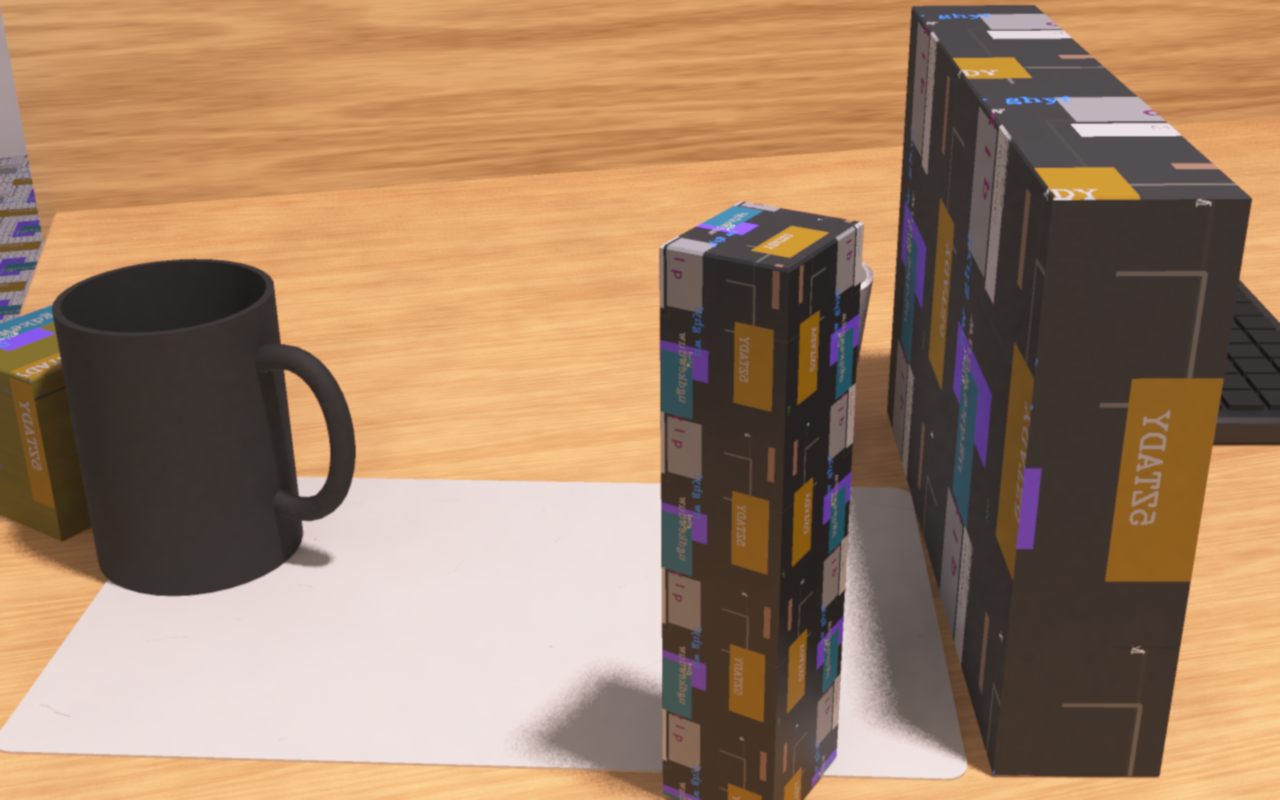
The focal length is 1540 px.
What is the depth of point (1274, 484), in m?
0.685
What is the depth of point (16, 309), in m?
2.595
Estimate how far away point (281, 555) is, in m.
0.628
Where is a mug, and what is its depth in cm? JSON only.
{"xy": [191, 424], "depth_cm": 58.0}
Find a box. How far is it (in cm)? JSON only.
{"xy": [755, 497], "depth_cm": 43.2}
